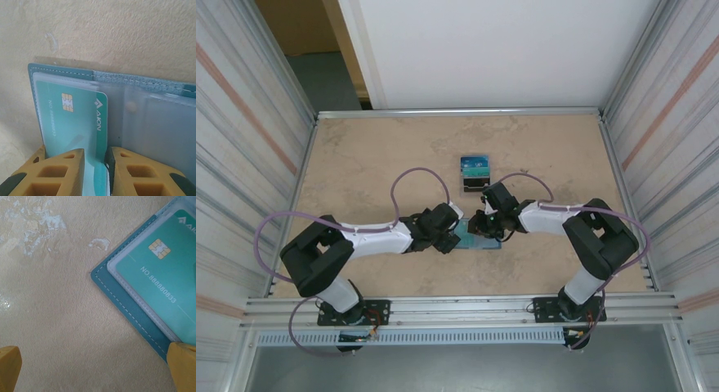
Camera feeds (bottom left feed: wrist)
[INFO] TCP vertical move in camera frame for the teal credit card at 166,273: Up.
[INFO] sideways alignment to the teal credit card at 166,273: Right 4.4 cm.
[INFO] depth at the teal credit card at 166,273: 9.4 cm.
